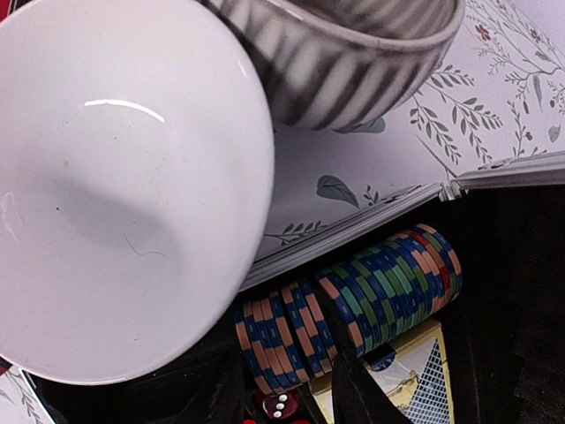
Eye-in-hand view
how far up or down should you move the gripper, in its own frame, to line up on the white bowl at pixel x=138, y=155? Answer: 6.0 cm up
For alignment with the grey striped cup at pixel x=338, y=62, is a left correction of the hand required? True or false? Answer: False
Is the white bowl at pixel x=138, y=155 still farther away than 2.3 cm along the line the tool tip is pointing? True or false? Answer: True
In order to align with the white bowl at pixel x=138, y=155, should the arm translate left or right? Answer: left
